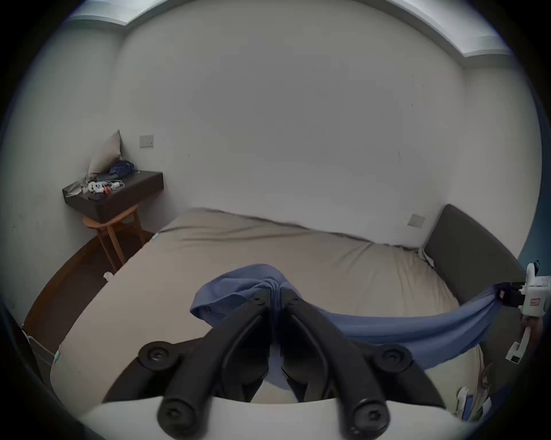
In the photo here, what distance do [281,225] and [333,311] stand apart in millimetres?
643

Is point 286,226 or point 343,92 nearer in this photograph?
point 343,92

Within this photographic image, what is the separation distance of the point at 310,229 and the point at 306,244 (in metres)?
0.182

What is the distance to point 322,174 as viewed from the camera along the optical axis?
916mm

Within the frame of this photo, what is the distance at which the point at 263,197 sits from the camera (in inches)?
40.49

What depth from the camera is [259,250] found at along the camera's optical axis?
0.810m

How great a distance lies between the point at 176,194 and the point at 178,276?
2.509 feet

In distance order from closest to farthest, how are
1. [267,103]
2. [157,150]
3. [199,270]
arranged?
1. [199,270]
2. [267,103]
3. [157,150]

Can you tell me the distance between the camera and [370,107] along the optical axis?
686 mm

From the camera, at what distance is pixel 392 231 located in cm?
102.6

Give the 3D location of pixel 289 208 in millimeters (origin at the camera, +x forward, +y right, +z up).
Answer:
(1046, 92, 75)

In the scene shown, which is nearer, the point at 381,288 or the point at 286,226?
the point at 381,288

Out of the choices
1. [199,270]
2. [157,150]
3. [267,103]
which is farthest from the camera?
[157,150]

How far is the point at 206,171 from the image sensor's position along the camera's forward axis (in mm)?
983

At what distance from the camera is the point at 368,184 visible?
2.962 ft

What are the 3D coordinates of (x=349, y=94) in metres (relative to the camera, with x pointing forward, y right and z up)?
(0.674, 0.417, 0.707)

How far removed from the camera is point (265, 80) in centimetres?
69.4

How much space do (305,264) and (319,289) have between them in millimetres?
156

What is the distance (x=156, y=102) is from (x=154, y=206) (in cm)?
86.1

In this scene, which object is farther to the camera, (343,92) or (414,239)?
(414,239)

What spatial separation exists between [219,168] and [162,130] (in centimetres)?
55.8

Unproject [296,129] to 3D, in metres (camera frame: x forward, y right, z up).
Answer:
(0.813, 0.118, 0.511)

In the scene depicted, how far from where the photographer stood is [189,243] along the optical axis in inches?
29.61
